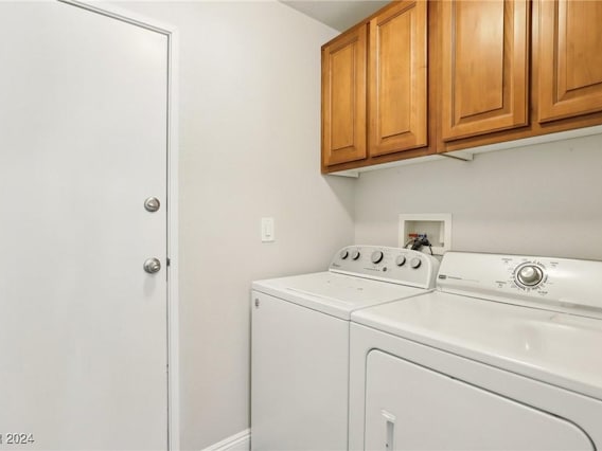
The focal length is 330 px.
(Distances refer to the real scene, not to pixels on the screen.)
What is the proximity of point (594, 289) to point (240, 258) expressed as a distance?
140cm

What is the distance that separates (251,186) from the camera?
1686mm

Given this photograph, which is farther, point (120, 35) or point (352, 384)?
point (120, 35)

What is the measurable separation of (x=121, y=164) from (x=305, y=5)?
4.14ft

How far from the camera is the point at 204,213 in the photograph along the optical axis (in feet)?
5.04

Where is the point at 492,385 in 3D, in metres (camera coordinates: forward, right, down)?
(0.76, 0.45, 0.38)

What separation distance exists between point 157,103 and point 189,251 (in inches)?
25.6

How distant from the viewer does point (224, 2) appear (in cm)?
157

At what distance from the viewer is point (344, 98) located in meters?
1.77

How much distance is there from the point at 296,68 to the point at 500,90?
1074 mm

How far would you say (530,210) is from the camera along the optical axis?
4.45 feet

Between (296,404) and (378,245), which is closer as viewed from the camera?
(296,404)

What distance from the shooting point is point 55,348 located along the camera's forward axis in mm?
1242

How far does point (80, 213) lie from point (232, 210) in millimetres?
610

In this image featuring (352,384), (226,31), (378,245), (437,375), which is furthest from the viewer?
(378,245)

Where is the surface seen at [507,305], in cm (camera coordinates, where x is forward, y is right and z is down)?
(119, 76, 30)

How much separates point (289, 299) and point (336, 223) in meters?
0.78

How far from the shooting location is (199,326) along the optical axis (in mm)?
1537

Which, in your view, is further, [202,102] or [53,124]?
[202,102]

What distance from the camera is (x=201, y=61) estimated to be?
59.8 inches

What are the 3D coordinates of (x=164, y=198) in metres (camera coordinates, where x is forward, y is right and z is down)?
(1.45, -0.59, -0.12)

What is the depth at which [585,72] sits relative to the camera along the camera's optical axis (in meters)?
0.97

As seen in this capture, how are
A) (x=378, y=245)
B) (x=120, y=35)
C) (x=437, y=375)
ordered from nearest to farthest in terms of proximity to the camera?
(x=437, y=375), (x=120, y=35), (x=378, y=245)
